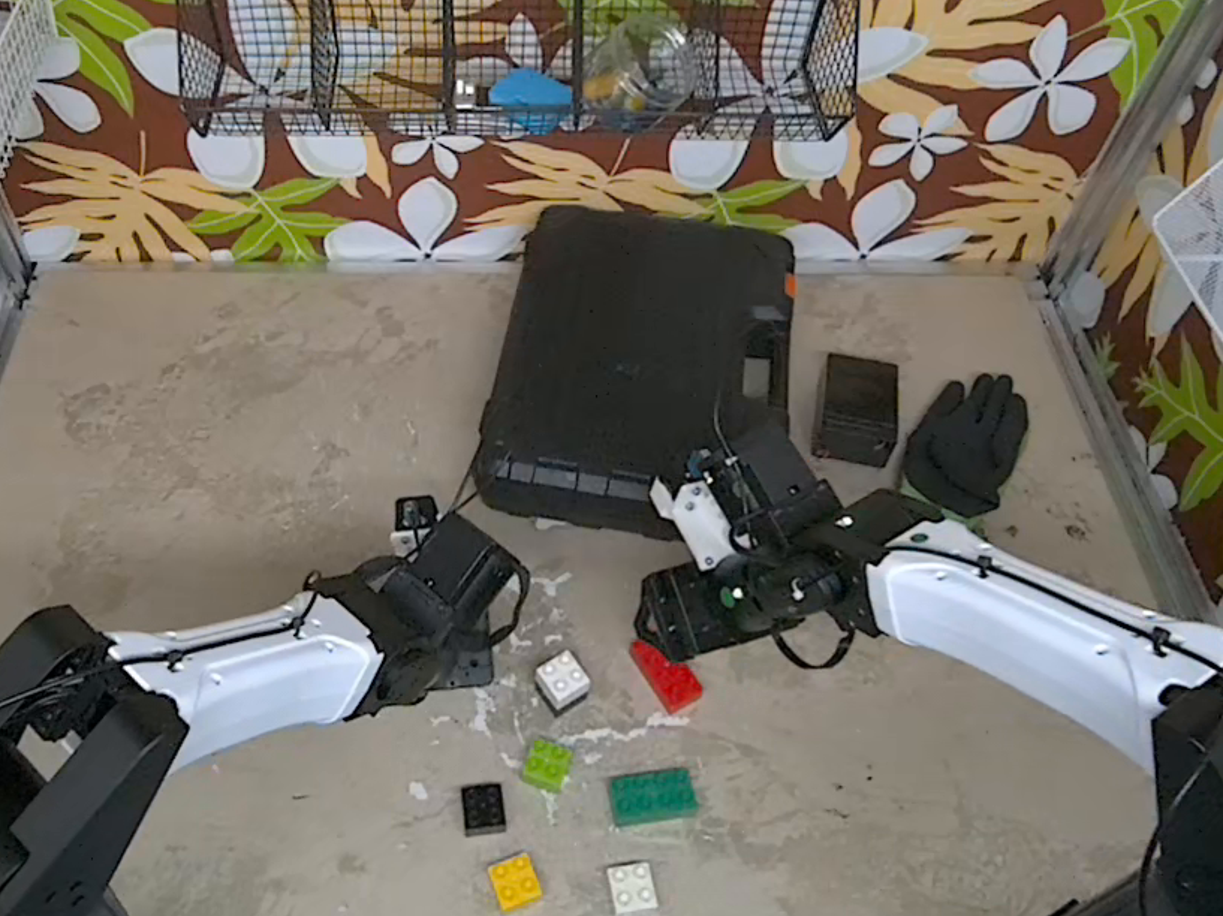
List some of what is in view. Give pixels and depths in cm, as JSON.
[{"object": "dark green lego brick", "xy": [647, 795], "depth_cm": 85.5}, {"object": "black work glove", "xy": [958, 455], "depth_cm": 105.7}, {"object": "black plastic tool case", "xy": [638, 349], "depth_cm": 106.6}, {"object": "blue object in basket", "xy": [533, 102], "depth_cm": 94.9}, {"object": "yellow lego brick", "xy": [515, 882], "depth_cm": 81.2}, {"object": "small black box", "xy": [858, 422], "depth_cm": 104.6}]
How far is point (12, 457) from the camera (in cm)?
108.5
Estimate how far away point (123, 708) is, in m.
0.495
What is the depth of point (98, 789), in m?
0.454
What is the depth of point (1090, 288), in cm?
123.0
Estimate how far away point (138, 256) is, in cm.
126.2
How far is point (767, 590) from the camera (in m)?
0.733
